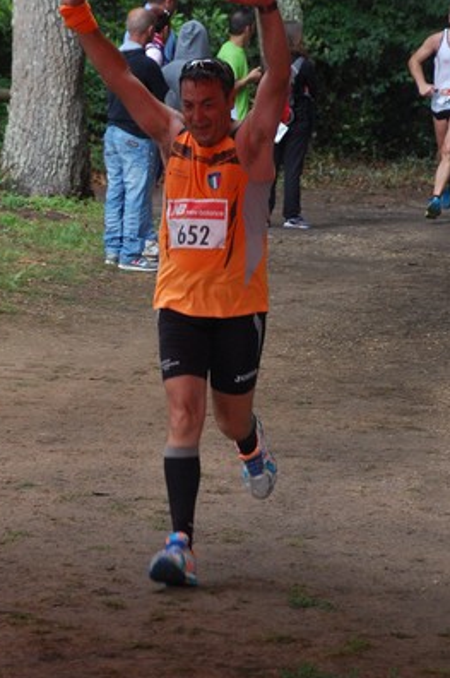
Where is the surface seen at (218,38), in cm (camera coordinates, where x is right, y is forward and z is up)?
(-11, 2857, 489)

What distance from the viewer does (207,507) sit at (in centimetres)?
829

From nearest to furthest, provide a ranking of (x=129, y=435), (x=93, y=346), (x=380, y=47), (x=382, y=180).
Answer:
(x=129, y=435) < (x=93, y=346) < (x=382, y=180) < (x=380, y=47)

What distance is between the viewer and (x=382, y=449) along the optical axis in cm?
955

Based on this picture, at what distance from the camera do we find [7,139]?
63.6 feet

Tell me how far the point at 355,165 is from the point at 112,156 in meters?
15.8

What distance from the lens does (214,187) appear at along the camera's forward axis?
268 inches

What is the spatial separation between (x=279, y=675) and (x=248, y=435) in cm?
171

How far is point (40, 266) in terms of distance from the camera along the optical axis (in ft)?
49.4

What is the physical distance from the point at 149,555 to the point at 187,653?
4.19 ft

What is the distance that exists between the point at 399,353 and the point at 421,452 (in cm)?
306

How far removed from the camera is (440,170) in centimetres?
1862

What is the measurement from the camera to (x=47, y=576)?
7046 mm

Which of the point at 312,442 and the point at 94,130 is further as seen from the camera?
the point at 94,130

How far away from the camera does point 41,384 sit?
10850mm

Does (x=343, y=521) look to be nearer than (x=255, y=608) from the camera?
No

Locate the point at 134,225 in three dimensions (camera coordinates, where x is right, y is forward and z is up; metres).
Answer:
(-0.78, 15.04, 0.98)

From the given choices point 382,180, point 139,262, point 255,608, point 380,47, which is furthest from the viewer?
point 380,47

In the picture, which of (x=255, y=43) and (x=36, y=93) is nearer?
(x=36, y=93)

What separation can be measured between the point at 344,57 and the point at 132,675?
89.3 ft

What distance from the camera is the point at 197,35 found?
14.9 metres

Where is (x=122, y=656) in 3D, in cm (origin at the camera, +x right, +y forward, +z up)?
(-36, 608, -110)

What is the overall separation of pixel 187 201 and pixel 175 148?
24cm
